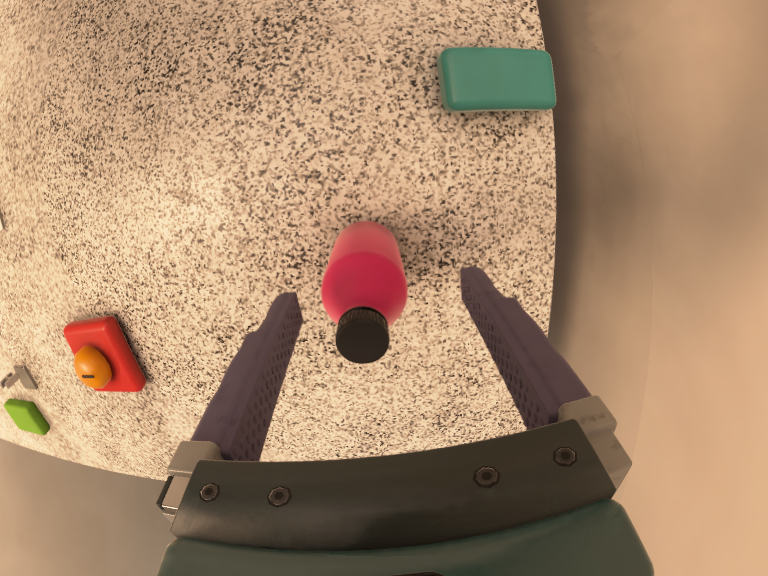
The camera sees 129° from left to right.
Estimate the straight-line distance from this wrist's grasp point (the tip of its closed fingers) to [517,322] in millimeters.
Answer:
75

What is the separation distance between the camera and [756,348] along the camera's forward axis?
5.95 inches

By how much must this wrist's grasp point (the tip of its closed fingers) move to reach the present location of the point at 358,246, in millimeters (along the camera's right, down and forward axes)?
(-13, -29, 40)

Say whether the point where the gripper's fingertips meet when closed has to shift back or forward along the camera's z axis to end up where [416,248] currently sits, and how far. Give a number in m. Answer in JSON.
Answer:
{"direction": "forward", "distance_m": 0.120}

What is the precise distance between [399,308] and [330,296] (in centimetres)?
4.1

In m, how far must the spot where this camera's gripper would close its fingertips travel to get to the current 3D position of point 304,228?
0.137

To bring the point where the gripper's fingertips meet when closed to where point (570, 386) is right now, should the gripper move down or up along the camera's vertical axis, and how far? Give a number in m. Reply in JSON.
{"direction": "down", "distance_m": 0.023}

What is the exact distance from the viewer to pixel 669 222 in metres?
0.251

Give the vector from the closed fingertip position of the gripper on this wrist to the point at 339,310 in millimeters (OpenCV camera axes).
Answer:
(-22, 9, 17)

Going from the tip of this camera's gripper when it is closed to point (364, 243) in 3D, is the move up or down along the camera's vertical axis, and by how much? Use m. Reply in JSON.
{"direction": "up", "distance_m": 0.031}

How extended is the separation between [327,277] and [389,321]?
4.4cm

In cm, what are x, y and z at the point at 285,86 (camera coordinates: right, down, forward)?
(-7.7, -15.8, 22.8)

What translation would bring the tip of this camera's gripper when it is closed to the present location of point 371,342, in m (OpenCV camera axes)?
(-0.004, 0.022, -0.009)

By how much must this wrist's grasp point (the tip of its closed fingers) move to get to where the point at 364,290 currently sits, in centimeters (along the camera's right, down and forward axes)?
(-0.8, -0.2, 1.3)

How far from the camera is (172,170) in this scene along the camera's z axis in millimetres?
248

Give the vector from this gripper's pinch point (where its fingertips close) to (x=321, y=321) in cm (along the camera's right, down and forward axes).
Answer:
(-5.6, 2.8, 14.5)

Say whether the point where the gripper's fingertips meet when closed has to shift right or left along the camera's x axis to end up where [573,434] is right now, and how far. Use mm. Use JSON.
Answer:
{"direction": "right", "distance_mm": 39}

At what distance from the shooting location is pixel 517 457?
5.3 cm

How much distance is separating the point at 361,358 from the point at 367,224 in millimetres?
128

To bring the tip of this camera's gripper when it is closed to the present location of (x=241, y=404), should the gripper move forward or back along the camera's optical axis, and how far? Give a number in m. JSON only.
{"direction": "back", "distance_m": 0.076}
